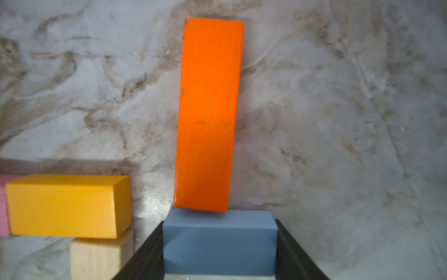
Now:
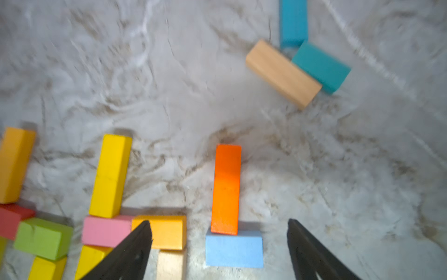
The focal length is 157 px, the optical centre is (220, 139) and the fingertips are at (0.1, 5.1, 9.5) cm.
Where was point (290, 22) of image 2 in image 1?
out of view
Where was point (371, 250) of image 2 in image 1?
out of view
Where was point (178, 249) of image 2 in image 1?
[111, 237]
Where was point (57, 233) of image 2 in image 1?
out of view
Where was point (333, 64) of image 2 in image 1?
out of view
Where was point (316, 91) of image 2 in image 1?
out of view
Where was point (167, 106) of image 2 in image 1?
out of view
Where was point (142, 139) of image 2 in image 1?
[19, 15]
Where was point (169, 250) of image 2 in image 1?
[92, 239]
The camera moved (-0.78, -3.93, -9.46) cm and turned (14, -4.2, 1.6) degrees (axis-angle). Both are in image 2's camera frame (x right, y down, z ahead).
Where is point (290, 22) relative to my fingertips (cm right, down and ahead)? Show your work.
In image 1: out of view, so can't triangulate
Depth by eye: about 19.0 cm
Right of the camera: about 8.5 cm
Down from the camera: about -13.1 cm
Offset = (right, down, depth) - fingertips = (8.5, -13.1, 19.0) - (0.1, 5.1, 9.5) = (8.4, -18.2, 9.5) cm
Between the fingers? no
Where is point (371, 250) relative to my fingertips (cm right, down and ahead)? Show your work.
In image 1: out of view, so can't triangulate
Depth by eye: about 16.4 cm
Right of the camera: about 15.9 cm
Down from the camera: about 10.9 cm
Offset = (right, down, depth) - fingertips = (15.9, 10.9, 16.4) - (0.1, 5.1, 9.5) = (15.8, 5.8, 6.9) cm
Between the fingers? no
